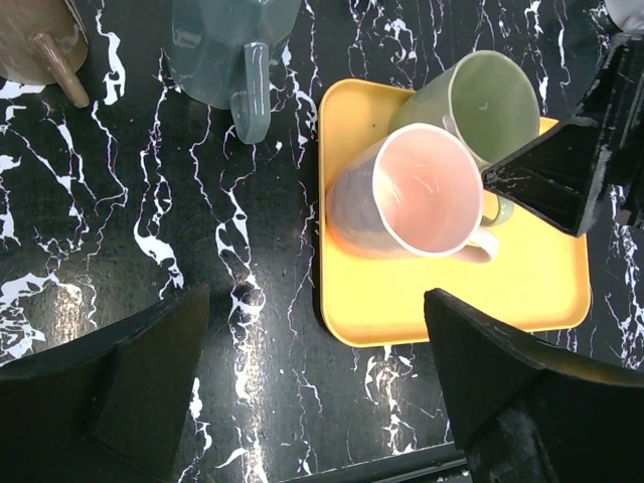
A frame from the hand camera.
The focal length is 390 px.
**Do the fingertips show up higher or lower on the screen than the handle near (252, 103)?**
In the photo, the fingertips appear lower than the handle near (252, 103).

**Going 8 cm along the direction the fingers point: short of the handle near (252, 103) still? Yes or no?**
Yes.

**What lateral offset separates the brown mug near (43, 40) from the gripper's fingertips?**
Roughly 15.4 cm left.

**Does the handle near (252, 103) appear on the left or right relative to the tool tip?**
Left.

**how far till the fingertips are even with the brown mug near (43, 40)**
Approximately 14.2 cm.

